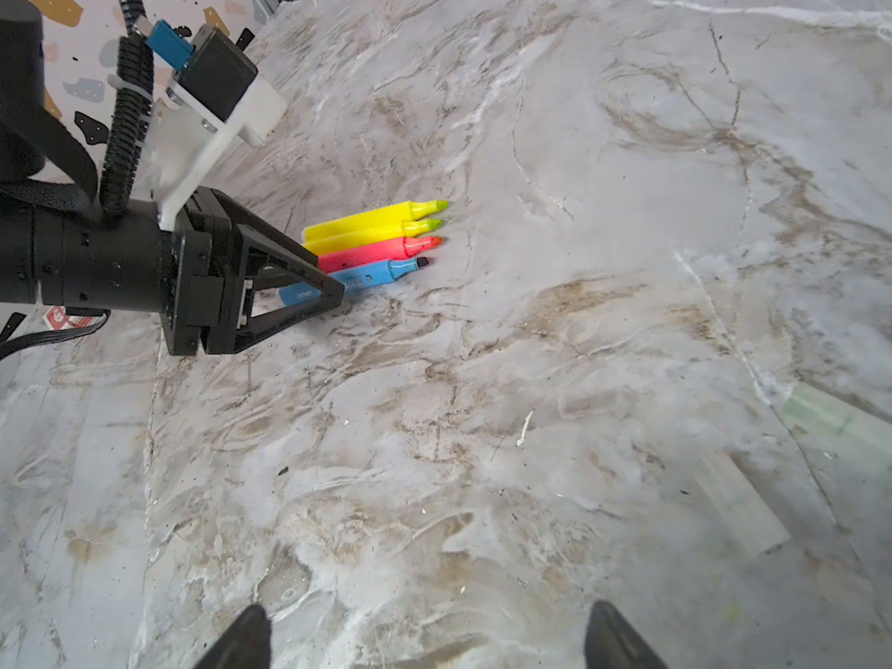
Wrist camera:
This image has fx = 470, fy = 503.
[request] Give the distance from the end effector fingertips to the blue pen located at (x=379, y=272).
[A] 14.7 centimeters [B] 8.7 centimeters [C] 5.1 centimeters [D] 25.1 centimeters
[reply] [D]
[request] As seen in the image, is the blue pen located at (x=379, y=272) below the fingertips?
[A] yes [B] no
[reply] [B]
